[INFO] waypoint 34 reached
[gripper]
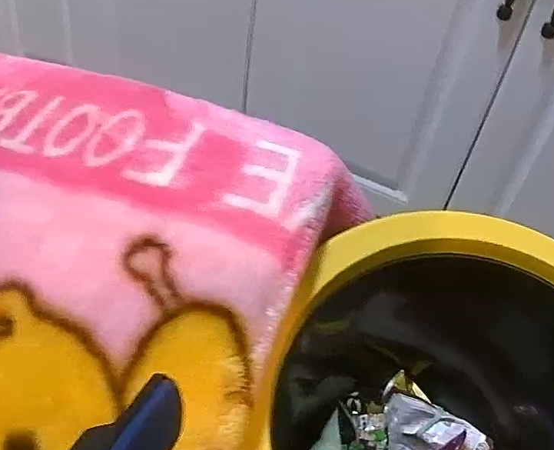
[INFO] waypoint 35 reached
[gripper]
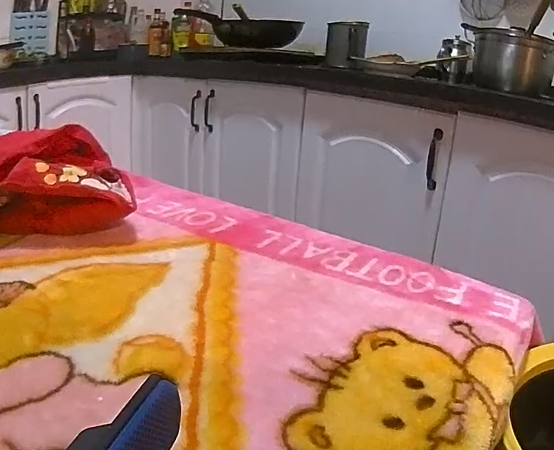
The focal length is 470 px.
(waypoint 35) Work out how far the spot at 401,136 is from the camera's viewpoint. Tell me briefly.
96.7 cm from the camera.

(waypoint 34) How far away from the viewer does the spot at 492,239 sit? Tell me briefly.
Looks like 28.2 cm.

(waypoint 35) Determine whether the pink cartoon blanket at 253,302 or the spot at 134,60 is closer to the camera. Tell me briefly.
The pink cartoon blanket at 253,302 is closest.

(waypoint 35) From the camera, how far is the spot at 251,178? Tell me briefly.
132.2 cm, roughly.

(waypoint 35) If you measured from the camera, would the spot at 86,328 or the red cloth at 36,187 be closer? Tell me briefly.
That's the spot at 86,328.

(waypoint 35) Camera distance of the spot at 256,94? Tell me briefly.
Roughly 124.2 cm from the viewpoint.

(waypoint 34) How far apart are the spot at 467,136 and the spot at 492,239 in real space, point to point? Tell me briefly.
Roughly 43.5 cm.

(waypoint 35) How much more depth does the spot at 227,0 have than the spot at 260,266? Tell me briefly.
The spot at 227,0 sits 154.5 cm further back.

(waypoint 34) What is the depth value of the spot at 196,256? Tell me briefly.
The depth is 19.5 cm.

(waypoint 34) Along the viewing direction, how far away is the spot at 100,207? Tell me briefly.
About 21.0 cm.

